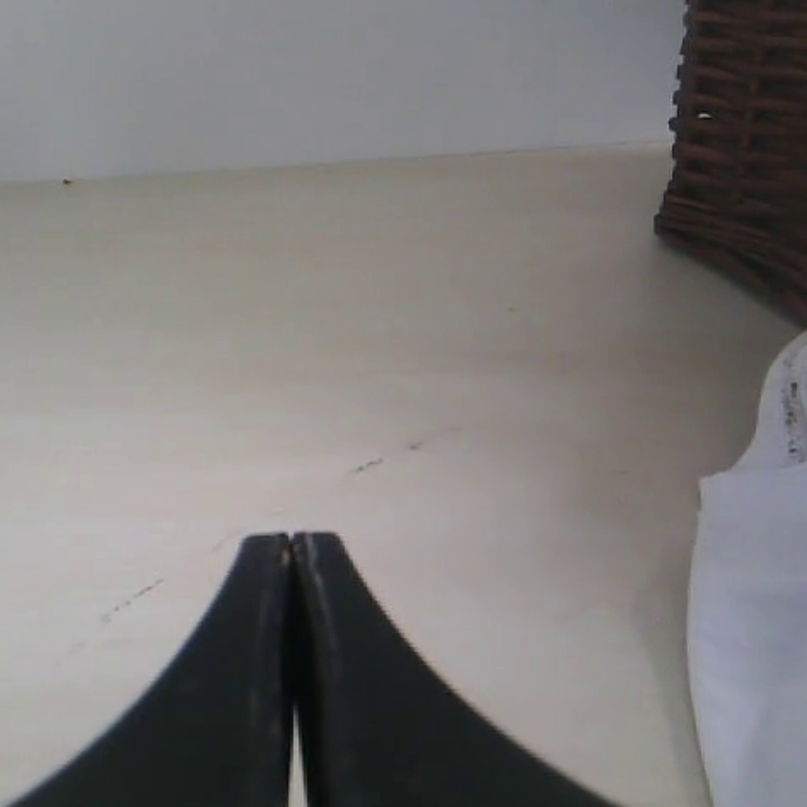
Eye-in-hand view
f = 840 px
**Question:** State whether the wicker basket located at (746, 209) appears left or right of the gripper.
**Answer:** right

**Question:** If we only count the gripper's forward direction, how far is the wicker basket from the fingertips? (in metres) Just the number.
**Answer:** 0.343

